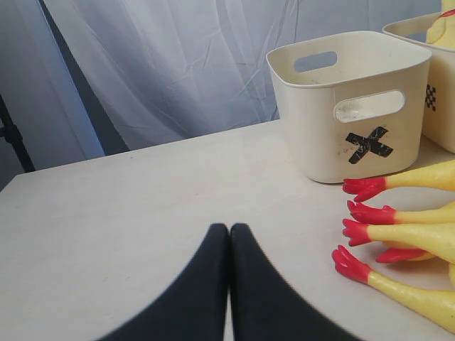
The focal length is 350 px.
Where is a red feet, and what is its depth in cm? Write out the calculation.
Location: (365, 188)
Edge pixels: (364, 179), (365, 200)
Apparent size = sqrt((365 - 364)^2 + (200 - 179)^2) = 21 px
Actual size ≈ 2.0 cm
Depth = focal length * actual size / apparent size = 350 * 2.0 / 21 = 33.3 cm
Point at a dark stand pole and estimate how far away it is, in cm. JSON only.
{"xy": [18, 145], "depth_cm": 78.4}
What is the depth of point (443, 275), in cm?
31.5
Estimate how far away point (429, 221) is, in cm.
29.1
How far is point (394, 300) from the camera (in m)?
0.307
